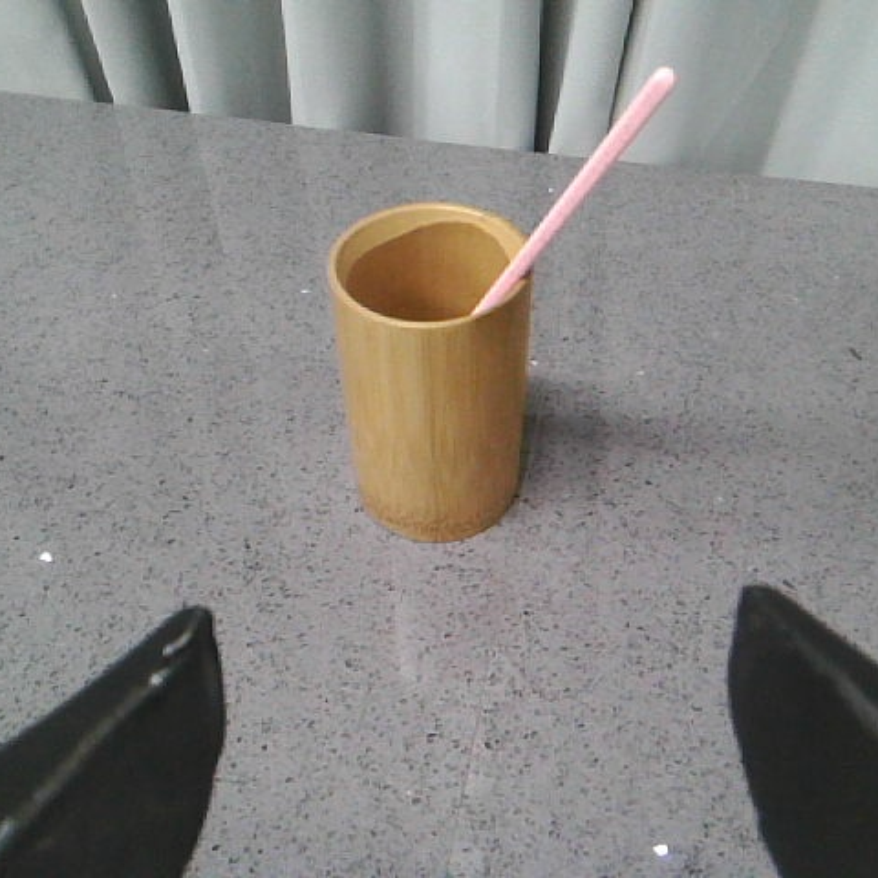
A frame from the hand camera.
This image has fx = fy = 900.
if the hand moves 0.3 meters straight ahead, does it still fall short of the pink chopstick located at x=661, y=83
no

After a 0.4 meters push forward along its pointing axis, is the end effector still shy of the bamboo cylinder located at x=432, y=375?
no

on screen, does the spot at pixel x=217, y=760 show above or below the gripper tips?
below

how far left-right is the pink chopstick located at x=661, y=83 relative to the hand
0.054 meters to the right

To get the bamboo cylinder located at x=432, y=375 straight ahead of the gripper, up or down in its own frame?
down

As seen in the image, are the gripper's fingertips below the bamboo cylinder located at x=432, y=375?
yes

